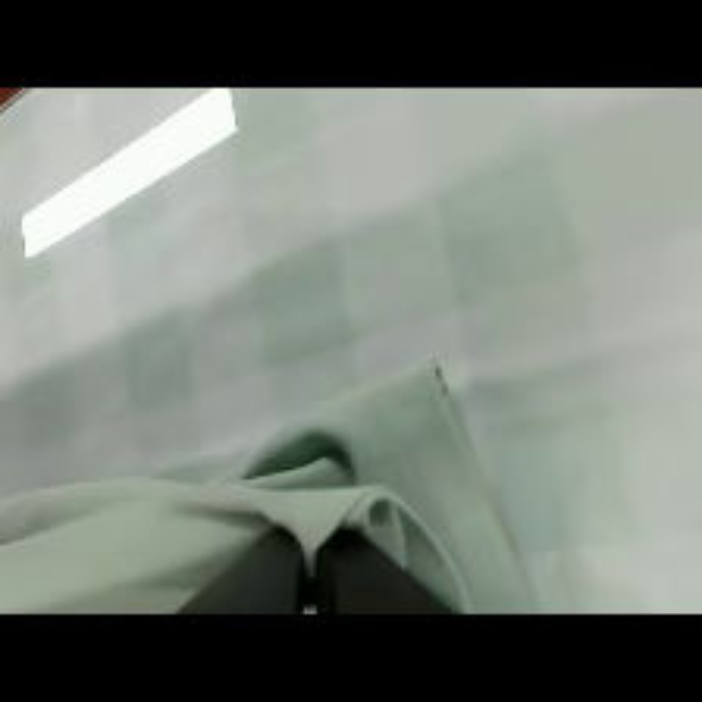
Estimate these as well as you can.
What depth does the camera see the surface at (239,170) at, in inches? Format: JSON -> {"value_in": 11.5}
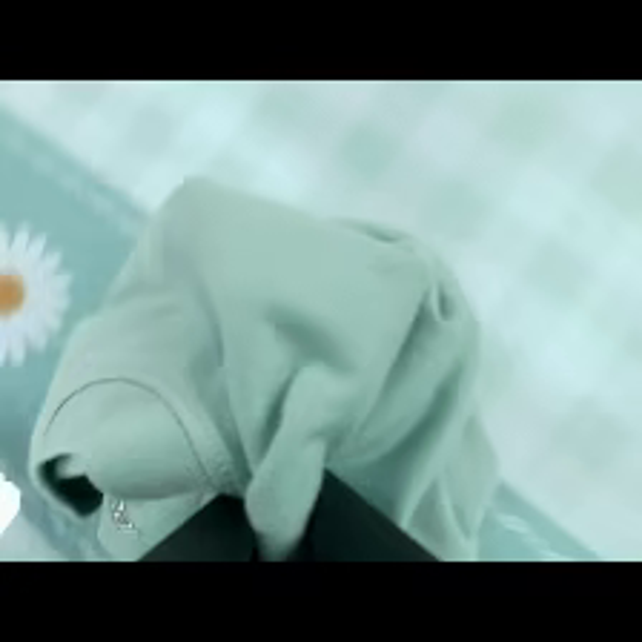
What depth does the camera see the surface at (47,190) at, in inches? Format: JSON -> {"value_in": 21.8}
